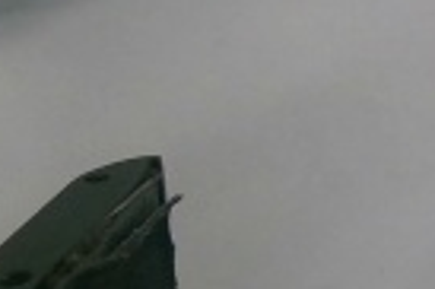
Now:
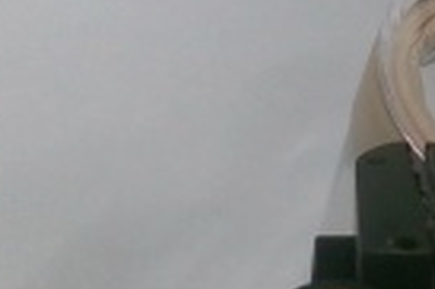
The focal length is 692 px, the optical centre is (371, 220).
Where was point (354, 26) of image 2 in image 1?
out of view
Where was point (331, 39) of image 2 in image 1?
out of view
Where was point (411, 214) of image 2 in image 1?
on the gripper
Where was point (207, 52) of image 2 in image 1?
out of view
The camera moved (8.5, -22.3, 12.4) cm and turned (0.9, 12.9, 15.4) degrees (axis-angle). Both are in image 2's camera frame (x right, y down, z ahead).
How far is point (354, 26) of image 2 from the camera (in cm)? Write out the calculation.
In image 1: out of view, so can't triangulate
Depth by eye ≈ 28.6 cm
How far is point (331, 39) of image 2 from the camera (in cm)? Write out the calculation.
In image 1: out of view, so can't triangulate
Depth by eye ≈ 27.9 cm
